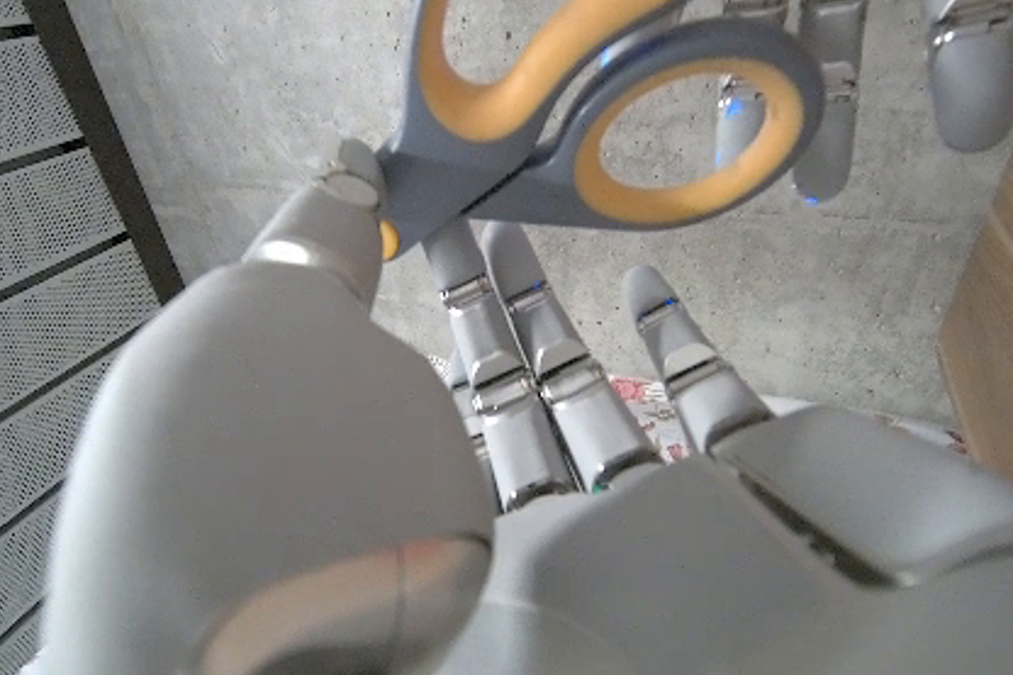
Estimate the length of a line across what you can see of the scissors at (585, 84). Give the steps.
True size ≈ 8.3 cm
Opposite edges: (407, 84), (821, 84)
Size in pixels = 821 - 407 = 414 px
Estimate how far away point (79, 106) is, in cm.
118.3
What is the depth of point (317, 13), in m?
0.90
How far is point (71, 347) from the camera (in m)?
1.24
